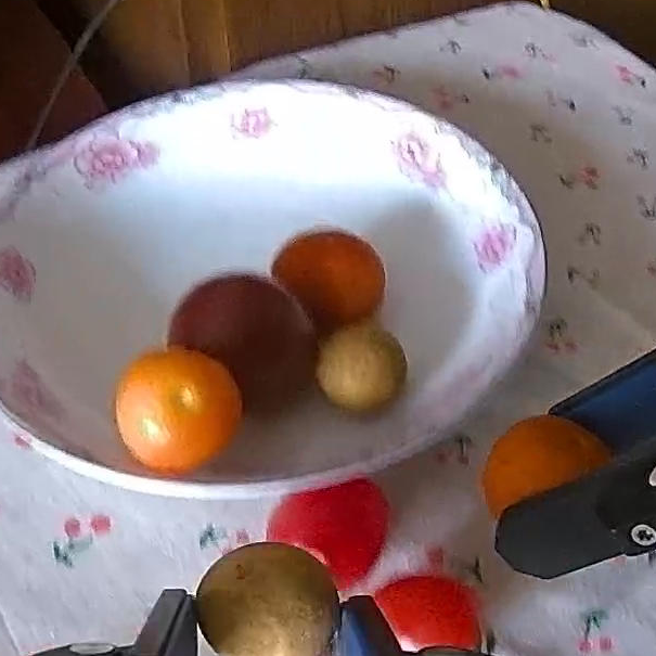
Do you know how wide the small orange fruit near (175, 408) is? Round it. 3 centimeters
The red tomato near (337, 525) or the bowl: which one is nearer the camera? the red tomato
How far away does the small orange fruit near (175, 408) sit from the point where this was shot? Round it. 18 centimeters
